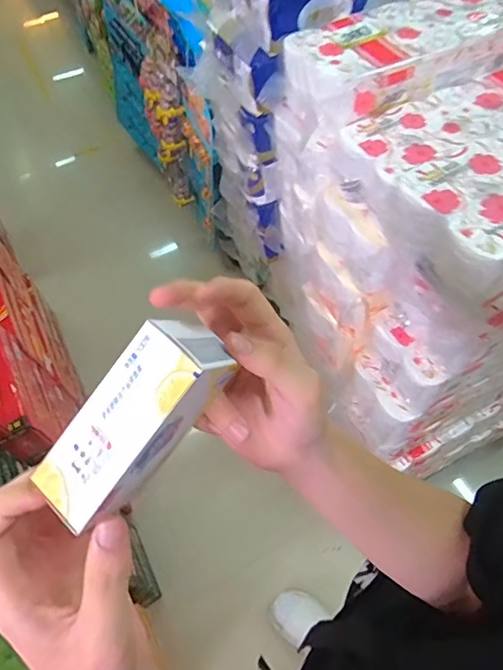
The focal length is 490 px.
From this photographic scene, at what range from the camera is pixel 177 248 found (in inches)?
101.14

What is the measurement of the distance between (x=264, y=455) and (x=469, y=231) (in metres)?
0.409

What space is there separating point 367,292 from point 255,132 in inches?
15.39

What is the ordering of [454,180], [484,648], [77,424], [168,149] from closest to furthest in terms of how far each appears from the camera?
1. [77,424]
2. [484,648]
3. [454,180]
4. [168,149]

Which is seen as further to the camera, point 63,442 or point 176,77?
point 176,77

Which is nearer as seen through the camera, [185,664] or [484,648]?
[484,648]

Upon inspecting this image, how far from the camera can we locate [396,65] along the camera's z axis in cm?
72.9

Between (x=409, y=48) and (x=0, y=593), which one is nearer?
(x=0, y=593)

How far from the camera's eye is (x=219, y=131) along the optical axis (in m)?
1.092

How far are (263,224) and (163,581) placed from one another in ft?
3.103

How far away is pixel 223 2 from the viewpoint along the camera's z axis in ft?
2.832

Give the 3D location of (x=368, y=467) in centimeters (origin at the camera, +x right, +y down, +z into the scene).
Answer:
(8.3, 9.2, 35.0)

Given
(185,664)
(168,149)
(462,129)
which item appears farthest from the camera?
(168,149)

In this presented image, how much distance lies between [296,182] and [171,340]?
762 mm

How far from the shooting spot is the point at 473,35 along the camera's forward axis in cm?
77.2

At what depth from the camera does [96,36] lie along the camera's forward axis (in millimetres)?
2096

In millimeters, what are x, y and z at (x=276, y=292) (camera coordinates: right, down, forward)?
(79, -138, 1528)

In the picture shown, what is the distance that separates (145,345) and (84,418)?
1.80 inches

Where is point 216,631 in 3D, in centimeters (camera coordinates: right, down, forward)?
(-8.4, 73.4, 129.0)

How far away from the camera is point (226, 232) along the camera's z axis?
1.566m

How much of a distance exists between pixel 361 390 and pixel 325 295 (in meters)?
0.216

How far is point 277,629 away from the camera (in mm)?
1268

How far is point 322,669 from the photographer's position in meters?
0.515
